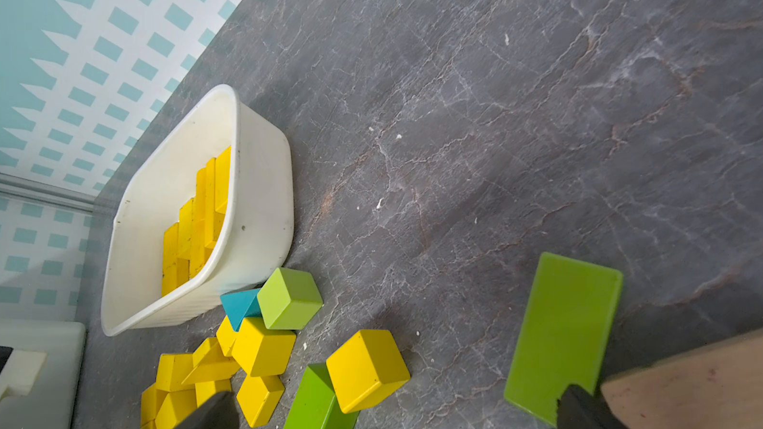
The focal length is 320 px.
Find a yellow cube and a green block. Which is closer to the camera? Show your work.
Yellow cube: pixel (367, 368), depth ≈ 16.8 cm
Green block: pixel (575, 294), depth ≈ 12.2 cm
Comparison: 12.2 < 16.8
Answer: green block
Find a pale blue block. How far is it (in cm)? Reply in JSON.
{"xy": [242, 306], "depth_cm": 24.6}
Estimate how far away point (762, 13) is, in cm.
13.2
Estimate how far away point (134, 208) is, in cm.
37.1
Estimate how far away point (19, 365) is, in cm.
24.6
